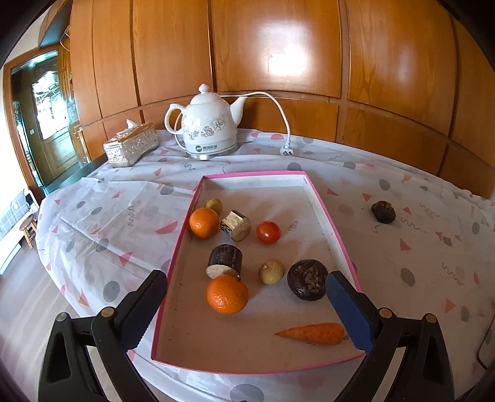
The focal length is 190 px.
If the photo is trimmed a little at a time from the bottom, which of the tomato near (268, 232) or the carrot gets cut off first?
the carrot
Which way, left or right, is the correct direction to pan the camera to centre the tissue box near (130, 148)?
left
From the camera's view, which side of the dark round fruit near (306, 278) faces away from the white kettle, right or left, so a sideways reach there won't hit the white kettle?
right
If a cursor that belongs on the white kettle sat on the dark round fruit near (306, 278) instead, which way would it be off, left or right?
right
